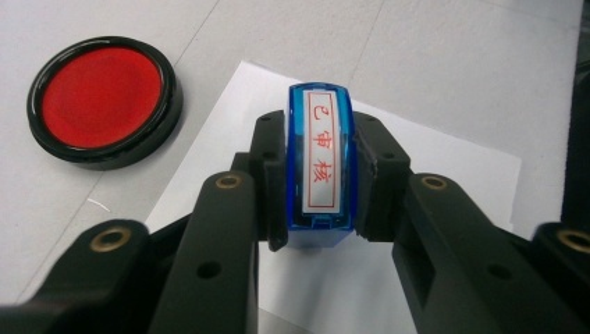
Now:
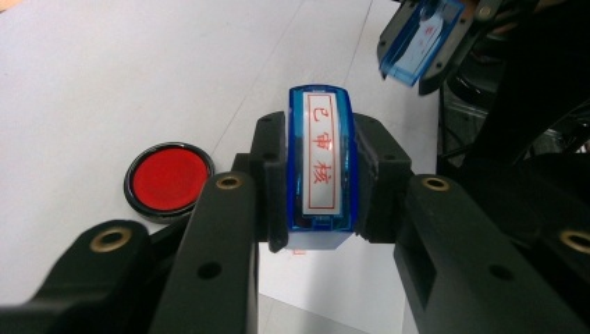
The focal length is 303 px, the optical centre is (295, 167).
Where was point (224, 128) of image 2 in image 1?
[205, 17]
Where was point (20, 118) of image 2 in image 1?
out of view
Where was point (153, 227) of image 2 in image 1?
[80, 176]
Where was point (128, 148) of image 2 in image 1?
[56, 50]
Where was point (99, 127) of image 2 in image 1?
[15, 18]
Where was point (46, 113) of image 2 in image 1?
out of view
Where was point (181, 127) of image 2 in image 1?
[138, 16]
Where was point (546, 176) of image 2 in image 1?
out of view
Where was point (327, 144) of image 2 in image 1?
moved
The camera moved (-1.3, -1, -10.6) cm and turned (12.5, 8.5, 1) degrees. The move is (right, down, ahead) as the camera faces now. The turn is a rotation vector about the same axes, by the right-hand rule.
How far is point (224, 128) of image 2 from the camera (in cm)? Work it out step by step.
In image 1: (205, 17)
Lens distortion: small
With the camera's turn undone = (205, 17) rotated by (-12.5, -8.5, -1) degrees = (161, 89)
Disparity in x = 161 - 224 = -63 px
Pixels from centre = 161 - 295 = -134 px
Depth = (focal length * move right - pixels from centre * move ahead) / disparity = (303 * (-1.3) - (-134) * (-10.6)) / (-63) = (-393.9 - 1420.4) / (-63) = -1814.3 / (-63) = 28.8 cm
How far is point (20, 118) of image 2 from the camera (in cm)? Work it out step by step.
In image 1: out of view, so can't triangulate
Estimated depth ~ 26.4 cm
